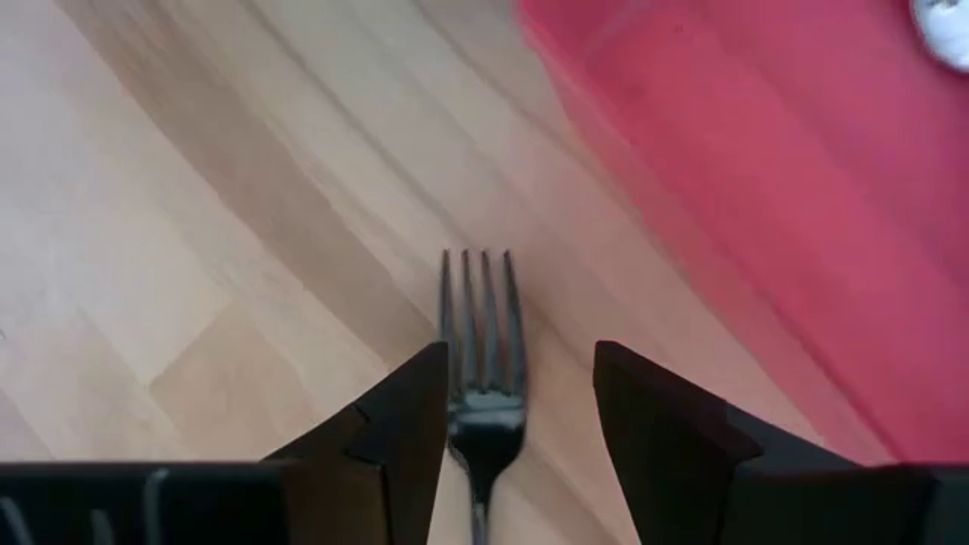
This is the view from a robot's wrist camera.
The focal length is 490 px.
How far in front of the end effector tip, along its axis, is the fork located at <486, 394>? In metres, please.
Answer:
The fork located at <486, 394> is 0.026 m ahead.
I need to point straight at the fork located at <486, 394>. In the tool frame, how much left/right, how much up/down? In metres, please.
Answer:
It's 0.009 m left and 0.027 m down.
